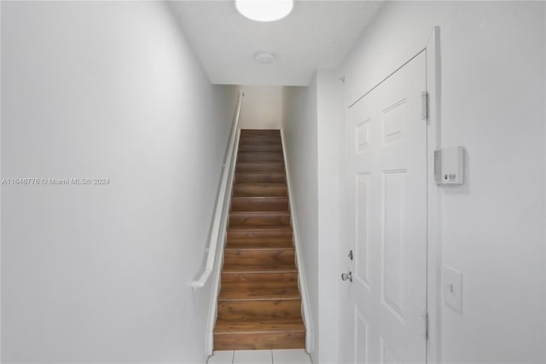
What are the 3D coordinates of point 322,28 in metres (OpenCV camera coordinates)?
(0.25, -0.79, 1.38)

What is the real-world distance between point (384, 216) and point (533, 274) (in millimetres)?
663

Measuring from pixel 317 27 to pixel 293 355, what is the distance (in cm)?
239

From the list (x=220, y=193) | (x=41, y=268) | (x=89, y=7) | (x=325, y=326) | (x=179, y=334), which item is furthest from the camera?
(x=220, y=193)

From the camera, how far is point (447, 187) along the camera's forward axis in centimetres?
82

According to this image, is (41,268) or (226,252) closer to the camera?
(41,268)

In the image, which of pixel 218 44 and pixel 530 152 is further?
pixel 218 44

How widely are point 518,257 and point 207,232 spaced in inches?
75.6

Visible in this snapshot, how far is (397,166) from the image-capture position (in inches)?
43.6

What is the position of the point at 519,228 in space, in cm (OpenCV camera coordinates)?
(55, 10, 60)

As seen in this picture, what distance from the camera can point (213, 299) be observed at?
244 cm

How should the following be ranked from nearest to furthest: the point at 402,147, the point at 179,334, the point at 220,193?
the point at 402,147 < the point at 179,334 < the point at 220,193

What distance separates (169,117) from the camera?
1223 millimetres

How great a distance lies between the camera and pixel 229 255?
9.43 ft

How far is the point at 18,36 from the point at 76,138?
21 cm

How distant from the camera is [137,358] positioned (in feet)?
2.93

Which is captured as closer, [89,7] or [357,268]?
[89,7]

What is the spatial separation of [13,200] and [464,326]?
111 centimetres

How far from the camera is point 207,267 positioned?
185cm

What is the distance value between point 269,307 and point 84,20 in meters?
2.47

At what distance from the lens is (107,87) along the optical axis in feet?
2.39

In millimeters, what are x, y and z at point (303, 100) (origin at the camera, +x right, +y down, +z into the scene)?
(289, -782, 2578)

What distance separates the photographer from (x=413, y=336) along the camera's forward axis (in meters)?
1.00
